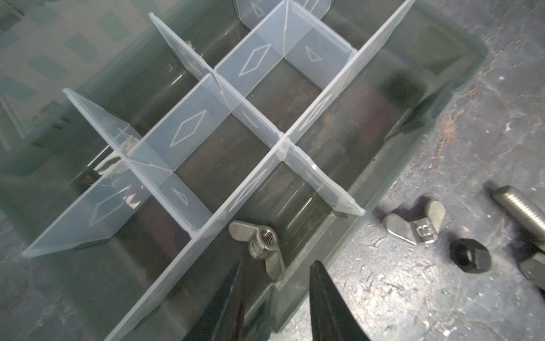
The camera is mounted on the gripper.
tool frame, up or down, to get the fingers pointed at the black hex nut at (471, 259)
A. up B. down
B. down
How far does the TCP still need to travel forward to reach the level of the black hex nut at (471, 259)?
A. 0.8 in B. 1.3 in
B. 1.3 in
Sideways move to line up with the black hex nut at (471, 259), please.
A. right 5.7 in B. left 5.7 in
A. right 5.7 in
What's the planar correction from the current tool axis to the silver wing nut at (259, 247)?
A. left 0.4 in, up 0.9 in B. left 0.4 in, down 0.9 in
B. left 0.4 in, down 0.9 in
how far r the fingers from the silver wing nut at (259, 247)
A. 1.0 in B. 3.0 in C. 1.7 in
C. 1.7 in
